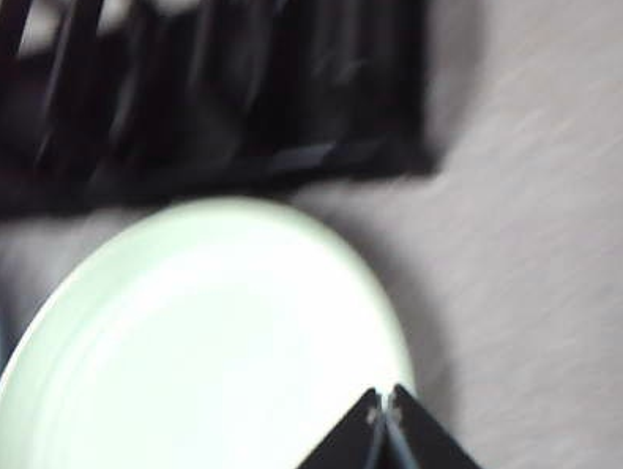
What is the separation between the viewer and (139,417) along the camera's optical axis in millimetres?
324

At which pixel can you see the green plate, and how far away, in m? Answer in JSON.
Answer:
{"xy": [186, 382], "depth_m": 0.319}

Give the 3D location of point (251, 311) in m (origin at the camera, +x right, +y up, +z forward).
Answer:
(-0.026, -0.034, 0.317)

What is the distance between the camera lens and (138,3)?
14.50 inches

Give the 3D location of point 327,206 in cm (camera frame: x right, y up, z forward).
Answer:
(0.7, 1.3, 32.0)

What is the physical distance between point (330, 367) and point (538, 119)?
13.2cm

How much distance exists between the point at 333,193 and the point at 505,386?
0.386 feet

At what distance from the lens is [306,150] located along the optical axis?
0.310m

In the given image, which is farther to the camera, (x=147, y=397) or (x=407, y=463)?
(x=147, y=397)

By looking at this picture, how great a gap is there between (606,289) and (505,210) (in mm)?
51

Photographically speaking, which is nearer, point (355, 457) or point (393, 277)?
point (355, 457)

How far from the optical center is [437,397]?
10.31 inches

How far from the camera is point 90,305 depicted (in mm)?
344

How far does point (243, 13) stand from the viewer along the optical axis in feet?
1.126

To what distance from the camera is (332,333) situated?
0.961ft

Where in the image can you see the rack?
(186,67)

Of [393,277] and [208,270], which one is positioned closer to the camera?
[393,277]

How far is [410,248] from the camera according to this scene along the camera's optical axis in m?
0.291

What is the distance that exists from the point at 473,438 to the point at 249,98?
0.172m
